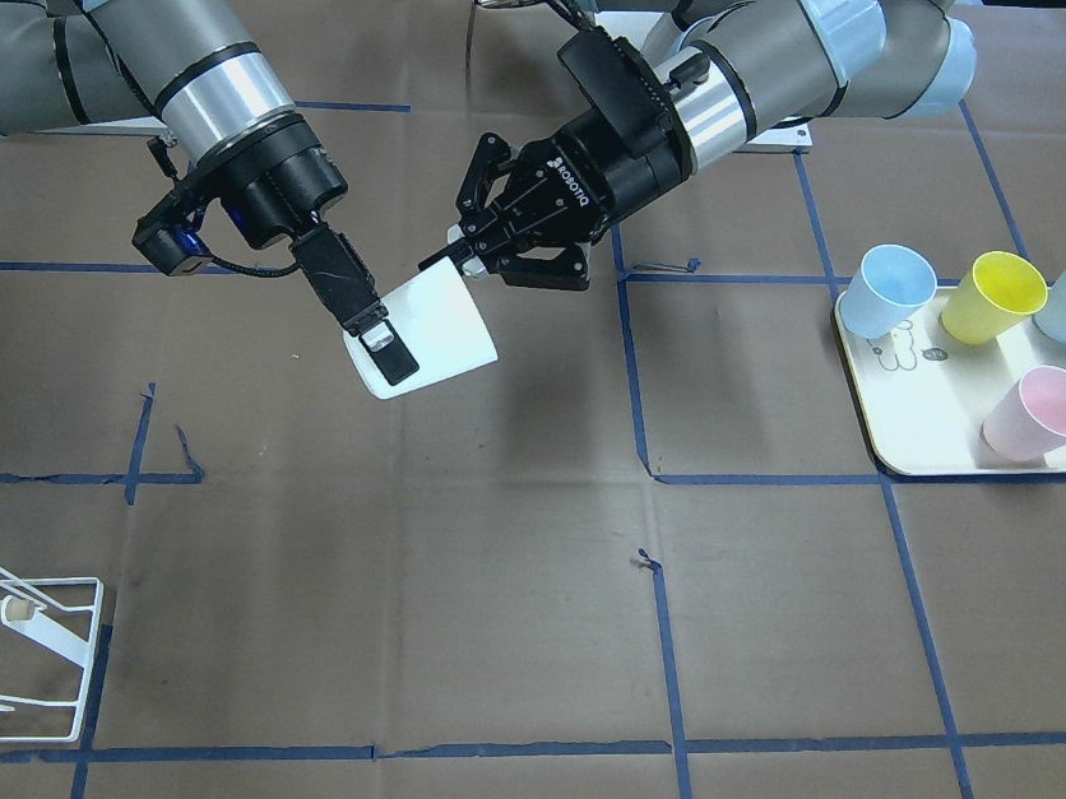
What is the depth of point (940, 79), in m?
0.667
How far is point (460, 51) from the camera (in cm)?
114.1
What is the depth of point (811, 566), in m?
0.831
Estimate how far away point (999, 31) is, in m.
1.215
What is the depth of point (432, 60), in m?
1.133
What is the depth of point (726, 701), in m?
0.766
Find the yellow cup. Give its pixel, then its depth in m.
(997, 292), 0.940 m
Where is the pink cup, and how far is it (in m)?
(1048, 407), 0.881 m
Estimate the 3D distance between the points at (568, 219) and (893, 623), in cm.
51.3
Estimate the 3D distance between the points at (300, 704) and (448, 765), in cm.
13.3
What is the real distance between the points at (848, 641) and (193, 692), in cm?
57.5
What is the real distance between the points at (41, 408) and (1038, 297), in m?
1.014
